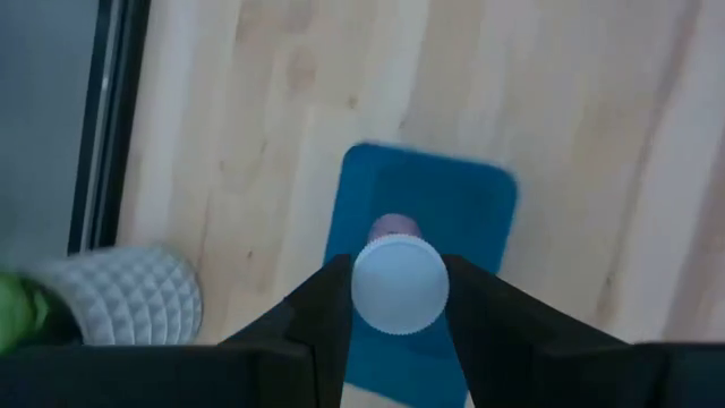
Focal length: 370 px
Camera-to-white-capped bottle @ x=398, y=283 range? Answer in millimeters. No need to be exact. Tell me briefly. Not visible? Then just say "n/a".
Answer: It's roughly 100 millimetres from the lens.
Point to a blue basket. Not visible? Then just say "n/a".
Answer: n/a
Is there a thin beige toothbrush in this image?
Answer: No.
